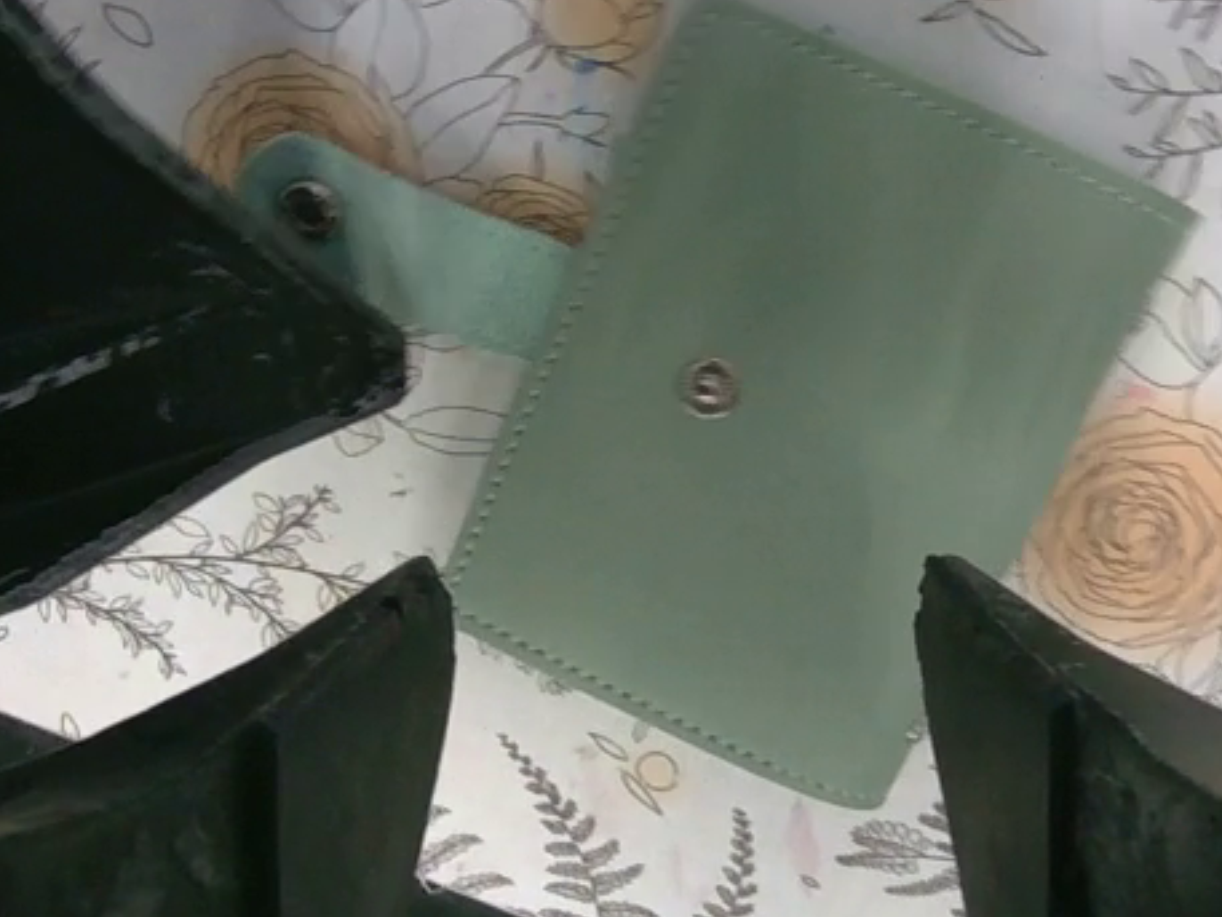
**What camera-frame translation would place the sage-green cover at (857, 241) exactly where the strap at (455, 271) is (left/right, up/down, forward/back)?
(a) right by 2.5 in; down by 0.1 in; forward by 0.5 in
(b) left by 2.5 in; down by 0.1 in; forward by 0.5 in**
b

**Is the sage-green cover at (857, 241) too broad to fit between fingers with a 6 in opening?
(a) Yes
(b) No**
b

